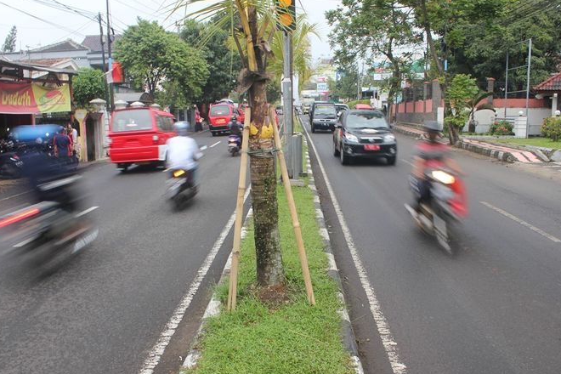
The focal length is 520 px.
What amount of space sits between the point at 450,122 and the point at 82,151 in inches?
641

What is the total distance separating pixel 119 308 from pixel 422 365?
118 inches

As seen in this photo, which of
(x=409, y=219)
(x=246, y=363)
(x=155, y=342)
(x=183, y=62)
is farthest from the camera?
(x=183, y=62)

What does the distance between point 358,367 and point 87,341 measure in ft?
7.71

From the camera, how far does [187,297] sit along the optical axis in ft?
18.0

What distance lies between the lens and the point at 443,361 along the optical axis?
13.3ft

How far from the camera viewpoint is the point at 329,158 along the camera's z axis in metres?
19.3

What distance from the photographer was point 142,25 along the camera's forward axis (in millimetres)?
33533

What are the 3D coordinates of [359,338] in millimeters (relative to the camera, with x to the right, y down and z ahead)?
(680, 1312, 4473)

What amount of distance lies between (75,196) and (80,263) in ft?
3.43

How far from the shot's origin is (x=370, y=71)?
144ft

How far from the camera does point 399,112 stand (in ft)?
168

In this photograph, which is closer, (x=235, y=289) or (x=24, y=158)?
(x=235, y=289)

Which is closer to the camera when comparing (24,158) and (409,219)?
(24,158)

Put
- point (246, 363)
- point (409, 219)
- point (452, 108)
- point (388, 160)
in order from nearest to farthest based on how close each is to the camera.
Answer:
1. point (246, 363)
2. point (409, 219)
3. point (388, 160)
4. point (452, 108)

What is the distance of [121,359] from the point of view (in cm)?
413

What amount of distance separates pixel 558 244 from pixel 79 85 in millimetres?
29635

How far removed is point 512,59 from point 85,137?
89.9 feet

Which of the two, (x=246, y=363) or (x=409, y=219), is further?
(x=409, y=219)

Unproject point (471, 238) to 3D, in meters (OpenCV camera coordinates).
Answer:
(2.84, 0.77, 7.72)

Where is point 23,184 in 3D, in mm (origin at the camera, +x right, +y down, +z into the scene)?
(-3368, -27, 6806)

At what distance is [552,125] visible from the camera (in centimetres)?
2331

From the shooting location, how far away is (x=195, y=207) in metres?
10.4
